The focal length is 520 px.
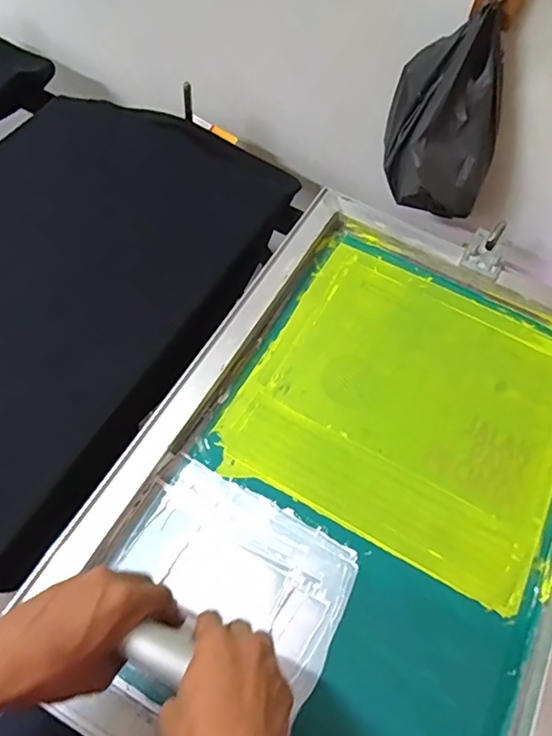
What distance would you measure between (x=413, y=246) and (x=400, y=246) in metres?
0.018

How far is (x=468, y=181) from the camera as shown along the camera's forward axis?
0.682m

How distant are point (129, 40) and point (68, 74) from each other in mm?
616

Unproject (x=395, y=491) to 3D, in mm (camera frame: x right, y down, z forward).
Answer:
(126, 130, 547)

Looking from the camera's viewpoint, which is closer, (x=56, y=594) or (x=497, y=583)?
(x=56, y=594)

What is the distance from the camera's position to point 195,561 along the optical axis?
0.492m

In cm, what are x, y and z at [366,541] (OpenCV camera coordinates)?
(9.0, 17.4, 51.7)

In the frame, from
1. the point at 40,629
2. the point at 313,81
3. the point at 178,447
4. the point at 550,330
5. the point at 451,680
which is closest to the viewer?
the point at 40,629

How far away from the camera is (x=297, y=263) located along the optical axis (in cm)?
66.4

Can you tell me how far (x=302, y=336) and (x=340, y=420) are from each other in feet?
0.382

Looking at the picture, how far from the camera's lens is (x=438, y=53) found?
0.628 meters

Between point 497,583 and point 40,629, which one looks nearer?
point 40,629

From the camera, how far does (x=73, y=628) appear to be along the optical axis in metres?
0.317

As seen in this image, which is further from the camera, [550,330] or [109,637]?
[550,330]

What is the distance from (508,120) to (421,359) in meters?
0.345

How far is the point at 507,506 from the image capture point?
1.807ft

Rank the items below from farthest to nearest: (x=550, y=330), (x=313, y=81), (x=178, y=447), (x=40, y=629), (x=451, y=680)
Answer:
(x=313, y=81) > (x=550, y=330) > (x=178, y=447) > (x=451, y=680) > (x=40, y=629)

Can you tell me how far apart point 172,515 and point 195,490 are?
34 millimetres

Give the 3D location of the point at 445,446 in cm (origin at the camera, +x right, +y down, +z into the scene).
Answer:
(18.8, 8.7, 57.9)

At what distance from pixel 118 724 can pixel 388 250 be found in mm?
611

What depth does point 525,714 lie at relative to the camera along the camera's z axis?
0.443 m

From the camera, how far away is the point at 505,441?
0.589 metres

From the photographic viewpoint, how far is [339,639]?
0.473 meters
